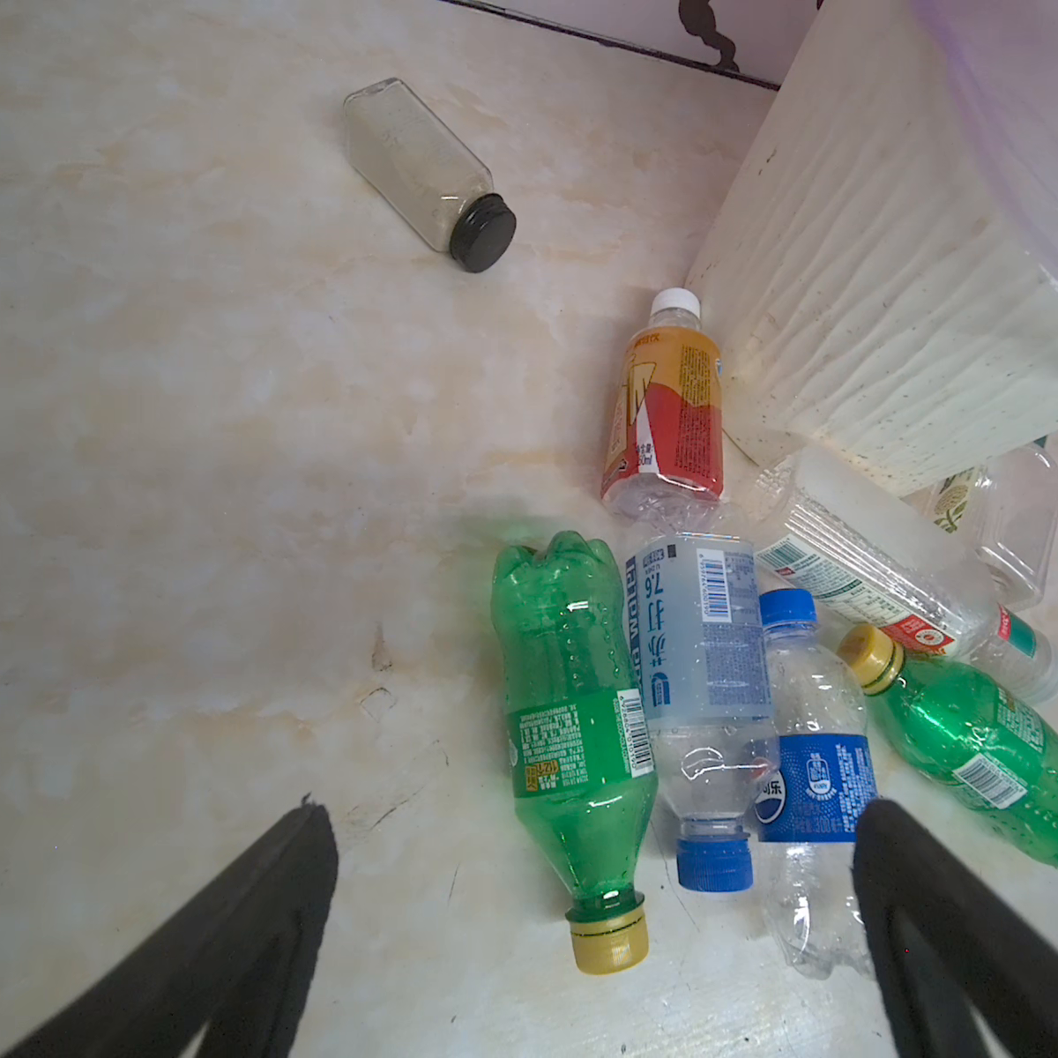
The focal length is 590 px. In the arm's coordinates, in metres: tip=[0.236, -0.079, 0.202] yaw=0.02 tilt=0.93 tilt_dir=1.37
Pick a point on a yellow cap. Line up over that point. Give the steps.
Yellow cap: pixel (611, 945)
Going straight down, the gripper lands at: (467, 817)
Offset right in the image ≈ 0.052 m
Offset up in the image ≈ -0.039 m
Image right, in the arm's axes = (cos(yaw), sin(yaw)) = (cos(0.02), sin(0.02)) = (1.000, 0.020)
Image up, in the arm's axes = (-sin(yaw), cos(yaw)) = (-0.020, 1.000)
Move = offset right · image right + offset up · image up = 0.052 · (1.000, 0.020) + (-0.039) · (-0.020, 1.000) = (0.053, -0.038) m
New position = tip + move = (0.236, -0.079) + (0.053, -0.038) = (0.289, -0.117) m
Distance to move = √(0.053² + (-0.038)²) = 0.065 m
Lined up already (within 0.02 m)? 0.065 ≥ 0.02, so no
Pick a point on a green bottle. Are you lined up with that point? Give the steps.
Green bottle: pixel (582, 758)
Going straight down, the gripper lands at: (467, 817)
Offset right in the image ≈ 0.035 m
Offset up in the image ≈ 0.020 m
Image right, in the arm's axes = (cos(yaw), sin(yaw)) = (cos(0.02), sin(0.02)) = (1.000, 0.020)
Image up, in the arm's axes = (-sin(yaw), cos(yaw)) = (-0.020, 1.000)
Move = offset right · image right + offset up · image up = 0.035 · (1.000, 0.020) + 0.020 · (-0.020, 1.000) = (0.035, 0.021) m
New position = tip + move = (0.236, -0.079) + (0.035, 0.021) = (0.271, -0.058) m
Distance to move = √(0.035² + 0.021²) = 0.041 m
Lined up (within 0.02 m)? 0.041 ≥ 0.02, so no
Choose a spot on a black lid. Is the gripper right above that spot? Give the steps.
Black lid: pixel (482, 233)
Going straight down, the gripper lands at: (467, 817)
Offset right in the image ≈ -0.017 m, after correcting for the viewing angle (in raw pixels, the point is right of the landing spot)
Offset up in the image ≈ 0.282 m
Image right, in the arm's axes = (cos(yaw), sin(yaw)) = (cos(0.02), sin(0.02)) = (1.000, 0.020)
Image up, in the arm's axes = (-sin(yaw), cos(yaw)) = (-0.020, 1.000)
Move = offset right · image right + offset up · image up = -0.017 · (1.000, 0.020) + 0.282 · (-0.020, 1.000) = (-0.023, 0.282) m
New position = tip + move = (0.236, -0.079) + (-0.023, 0.282) = (0.213, 0.203) m
Distance to move = √((-0.023)² + 0.282²) = 0.283 m
Lined up (within 0.02 m)? 0.283 ≥ 0.02, so no
